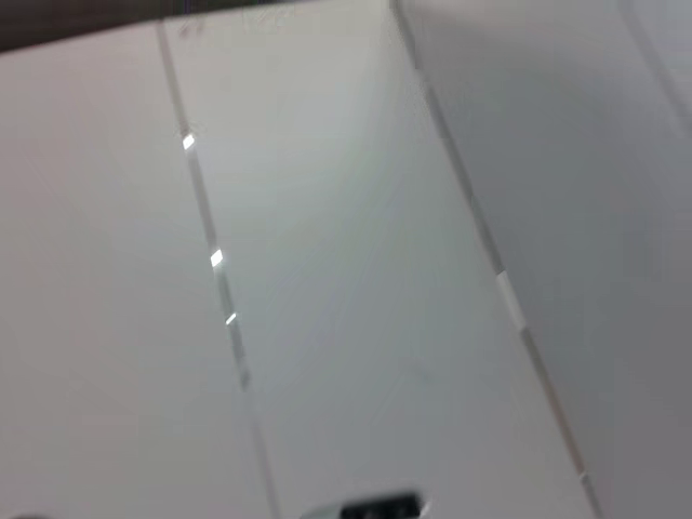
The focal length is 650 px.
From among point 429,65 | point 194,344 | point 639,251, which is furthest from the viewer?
point 429,65

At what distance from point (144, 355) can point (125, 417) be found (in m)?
0.084

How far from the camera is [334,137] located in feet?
3.449

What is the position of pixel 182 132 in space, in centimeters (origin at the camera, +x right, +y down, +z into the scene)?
(-26.4, -19.8, 101.3)

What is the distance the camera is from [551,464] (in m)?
0.921

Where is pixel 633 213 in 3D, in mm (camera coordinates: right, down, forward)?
(309, -53, 731)

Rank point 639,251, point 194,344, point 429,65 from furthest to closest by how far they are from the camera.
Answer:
point 429,65
point 194,344
point 639,251

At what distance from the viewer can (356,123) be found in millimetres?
1067

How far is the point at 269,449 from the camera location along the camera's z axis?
2.836 feet

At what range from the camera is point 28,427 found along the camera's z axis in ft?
2.703

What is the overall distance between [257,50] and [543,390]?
703 mm

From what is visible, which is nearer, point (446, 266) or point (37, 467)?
point (37, 467)

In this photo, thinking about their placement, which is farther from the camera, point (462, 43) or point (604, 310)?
point (462, 43)

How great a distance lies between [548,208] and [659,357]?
234mm

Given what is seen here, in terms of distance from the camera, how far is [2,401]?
0.830 meters

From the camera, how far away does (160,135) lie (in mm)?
1006

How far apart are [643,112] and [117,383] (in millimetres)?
708

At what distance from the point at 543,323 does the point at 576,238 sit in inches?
6.19

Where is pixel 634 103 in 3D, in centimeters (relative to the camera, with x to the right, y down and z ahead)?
(29.4, -16.5, 69.3)

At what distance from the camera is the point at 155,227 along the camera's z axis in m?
0.951

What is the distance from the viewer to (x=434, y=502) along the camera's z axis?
87.4 cm

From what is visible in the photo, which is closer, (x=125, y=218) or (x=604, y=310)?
(x=604, y=310)

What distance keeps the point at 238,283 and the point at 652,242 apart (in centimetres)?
54.2
